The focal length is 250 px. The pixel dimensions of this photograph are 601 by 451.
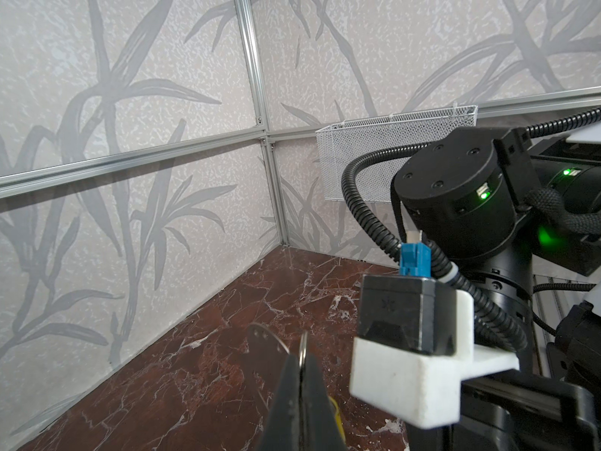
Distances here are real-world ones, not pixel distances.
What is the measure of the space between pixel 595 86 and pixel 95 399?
1065 millimetres

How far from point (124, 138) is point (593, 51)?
0.903 m

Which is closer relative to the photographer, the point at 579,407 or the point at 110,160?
the point at 579,407

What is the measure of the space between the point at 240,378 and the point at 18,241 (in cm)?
44.8

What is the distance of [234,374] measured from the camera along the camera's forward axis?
0.491m

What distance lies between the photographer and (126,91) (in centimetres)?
54.7

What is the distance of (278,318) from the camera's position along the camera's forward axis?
606 millimetres

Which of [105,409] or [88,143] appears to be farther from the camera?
[88,143]

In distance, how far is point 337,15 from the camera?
635mm

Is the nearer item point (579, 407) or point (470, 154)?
point (579, 407)

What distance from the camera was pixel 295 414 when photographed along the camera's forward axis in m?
0.067

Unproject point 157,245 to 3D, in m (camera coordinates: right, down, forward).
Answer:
(-0.353, 0.047, 0.631)

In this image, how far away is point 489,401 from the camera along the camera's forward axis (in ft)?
0.430

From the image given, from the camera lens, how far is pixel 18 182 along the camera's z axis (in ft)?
1.355

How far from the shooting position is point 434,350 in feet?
0.278

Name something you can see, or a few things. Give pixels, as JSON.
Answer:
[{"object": "keyring", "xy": [260, 339]}]

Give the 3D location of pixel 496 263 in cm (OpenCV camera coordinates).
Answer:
(13.2, 2.4, 16.9)

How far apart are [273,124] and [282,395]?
865 mm
